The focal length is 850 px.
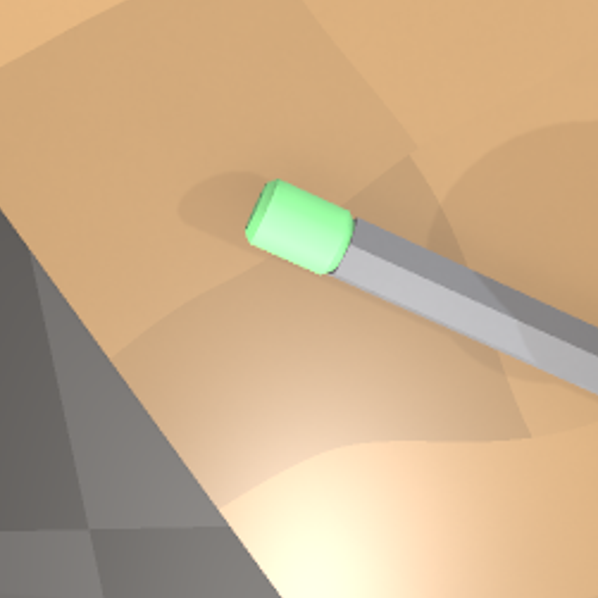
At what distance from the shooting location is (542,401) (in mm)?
111

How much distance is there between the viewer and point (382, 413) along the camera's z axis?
4.47 inches

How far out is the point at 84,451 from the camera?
120 millimetres

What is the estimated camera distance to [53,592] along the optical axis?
0.435 feet
